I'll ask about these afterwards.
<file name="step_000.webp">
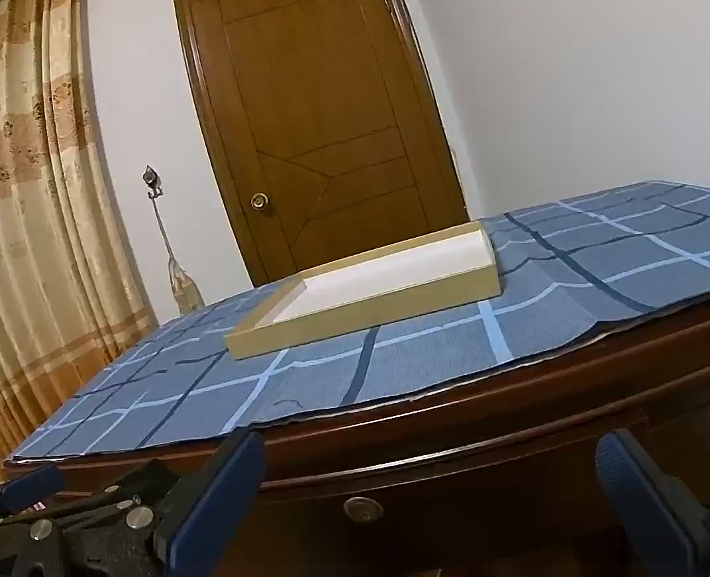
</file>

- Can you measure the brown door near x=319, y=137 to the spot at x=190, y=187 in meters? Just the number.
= 0.6
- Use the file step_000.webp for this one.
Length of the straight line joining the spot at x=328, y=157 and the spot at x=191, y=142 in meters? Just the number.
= 0.6
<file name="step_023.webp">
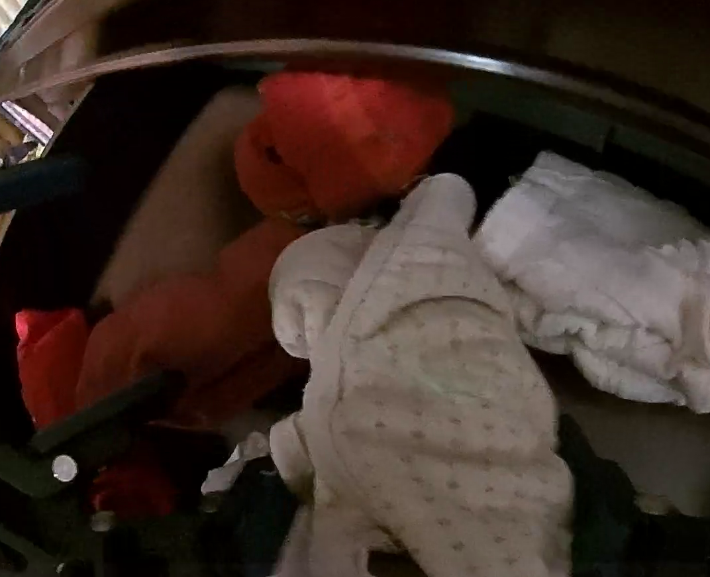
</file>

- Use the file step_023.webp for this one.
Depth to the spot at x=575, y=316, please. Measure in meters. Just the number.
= 0.1
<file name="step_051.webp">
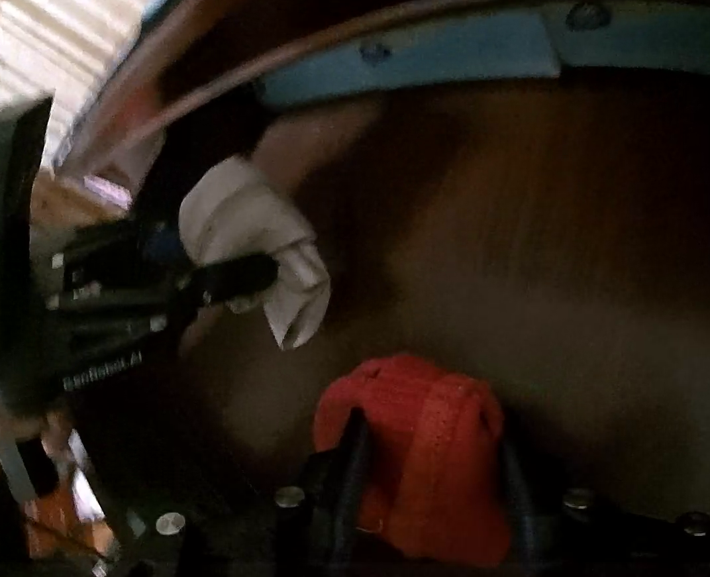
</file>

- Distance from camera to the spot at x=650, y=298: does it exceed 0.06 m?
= Yes.
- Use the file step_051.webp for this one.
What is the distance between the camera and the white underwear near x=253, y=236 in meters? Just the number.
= 0.2
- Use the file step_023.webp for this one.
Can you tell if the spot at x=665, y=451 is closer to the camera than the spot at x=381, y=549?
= No.
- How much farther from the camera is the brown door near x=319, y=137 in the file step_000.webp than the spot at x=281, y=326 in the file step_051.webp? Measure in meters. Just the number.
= 1.4
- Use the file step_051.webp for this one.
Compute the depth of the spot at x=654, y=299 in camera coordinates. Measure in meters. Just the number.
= 0.1
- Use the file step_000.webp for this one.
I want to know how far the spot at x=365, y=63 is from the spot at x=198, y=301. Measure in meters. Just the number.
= 1.2
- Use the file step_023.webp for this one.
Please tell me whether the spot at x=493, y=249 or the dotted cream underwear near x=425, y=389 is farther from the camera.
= spot at x=493, y=249
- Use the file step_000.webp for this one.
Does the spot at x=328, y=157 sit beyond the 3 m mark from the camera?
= No.
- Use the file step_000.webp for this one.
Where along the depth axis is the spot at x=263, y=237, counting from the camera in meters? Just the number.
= 1.6
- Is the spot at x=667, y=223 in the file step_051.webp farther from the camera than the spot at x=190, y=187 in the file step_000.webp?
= No.
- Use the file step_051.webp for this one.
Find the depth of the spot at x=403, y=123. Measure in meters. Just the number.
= 0.2
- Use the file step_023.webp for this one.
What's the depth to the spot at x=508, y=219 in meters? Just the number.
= 0.1
